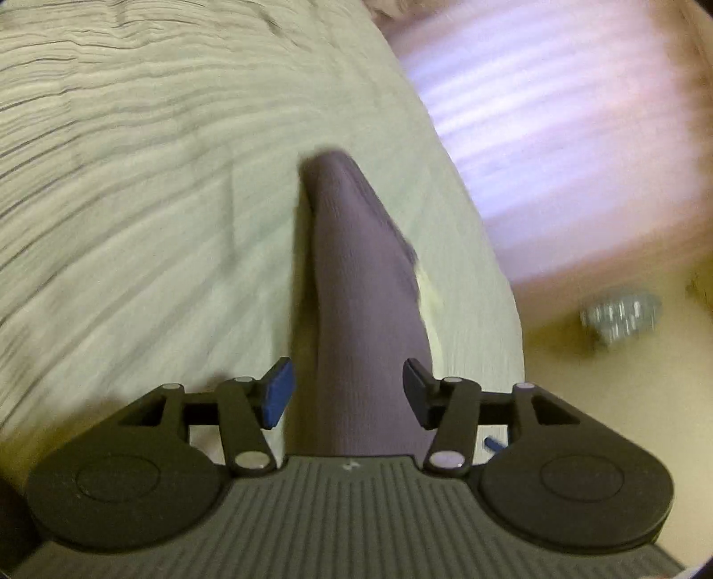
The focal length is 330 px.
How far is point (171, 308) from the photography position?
0.143 m

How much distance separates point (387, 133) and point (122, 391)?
0.597 m

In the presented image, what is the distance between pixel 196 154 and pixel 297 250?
0.101 meters

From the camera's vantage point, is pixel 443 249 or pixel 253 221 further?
pixel 443 249

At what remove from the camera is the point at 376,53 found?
0.750 m

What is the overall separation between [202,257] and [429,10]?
5.006 ft

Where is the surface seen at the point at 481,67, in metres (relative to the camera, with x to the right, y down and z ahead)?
(0.602, -0.974, 1.185)

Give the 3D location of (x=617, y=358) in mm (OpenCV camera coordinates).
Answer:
(1766, 512, 1604)

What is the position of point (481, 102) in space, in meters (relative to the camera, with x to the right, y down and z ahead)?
(0.615, -0.835, 1.298)

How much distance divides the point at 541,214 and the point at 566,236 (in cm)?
22.4

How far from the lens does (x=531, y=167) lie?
4.728 feet

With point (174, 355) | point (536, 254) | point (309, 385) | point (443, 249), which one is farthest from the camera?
point (536, 254)

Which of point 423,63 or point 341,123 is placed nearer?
point 341,123

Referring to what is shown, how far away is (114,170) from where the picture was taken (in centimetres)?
12.7

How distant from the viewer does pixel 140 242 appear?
0.135 metres

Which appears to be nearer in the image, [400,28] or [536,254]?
[400,28]

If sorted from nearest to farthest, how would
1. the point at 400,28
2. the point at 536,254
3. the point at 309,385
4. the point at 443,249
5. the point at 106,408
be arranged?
the point at 106,408 < the point at 309,385 < the point at 443,249 < the point at 400,28 < the point at 536,254

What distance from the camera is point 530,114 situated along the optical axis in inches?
50.00

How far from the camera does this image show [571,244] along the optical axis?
5.284 feet

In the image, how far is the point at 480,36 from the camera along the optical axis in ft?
3.584

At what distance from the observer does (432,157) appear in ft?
2.868

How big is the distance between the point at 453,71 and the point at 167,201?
1.515 meters

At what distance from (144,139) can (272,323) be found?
0.135 meters
